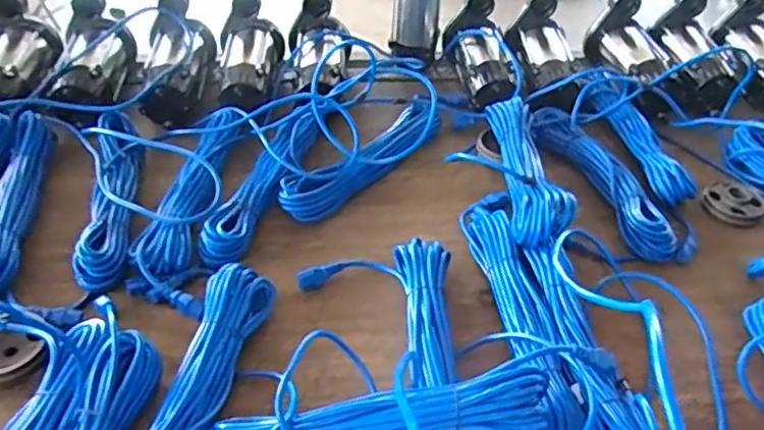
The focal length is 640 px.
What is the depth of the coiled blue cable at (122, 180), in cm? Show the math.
Endpoints: (124, 114), (90, 293)
Actual size ≈ 26.5 cm
Size in pixels = √((124 - 90)² + (293 - 114)²) = 182 px
Distance from the camera = focal length × actual size / size in pixels = 640 × 26.5 / 182 = 93.2 cm
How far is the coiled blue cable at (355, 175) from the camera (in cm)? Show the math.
Endpoints: (283, 210), (440, 118)
Actual size ≈ 29.0 cm
Size in pixels = √((440 - 283)² + (210 - 118)²) = 182 px
Distance from the camera = focal length × actual size / size in pixels = 640 × 29.0 / 182 = 102.0 cm
